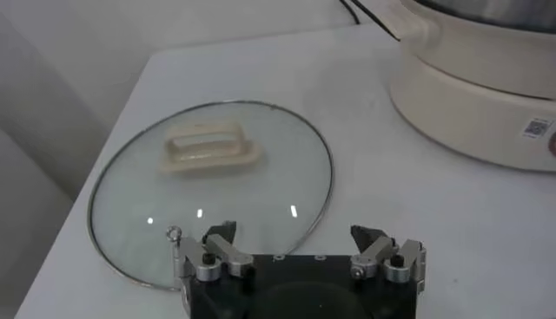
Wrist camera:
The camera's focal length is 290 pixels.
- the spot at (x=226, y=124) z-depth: 12.2 in.
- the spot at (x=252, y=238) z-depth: 11.0 in.
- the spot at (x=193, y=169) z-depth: 13.6 in.
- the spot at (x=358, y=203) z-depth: 11.9 in.
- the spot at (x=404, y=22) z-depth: 11.7 in.
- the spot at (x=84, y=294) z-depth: 10.1 in.
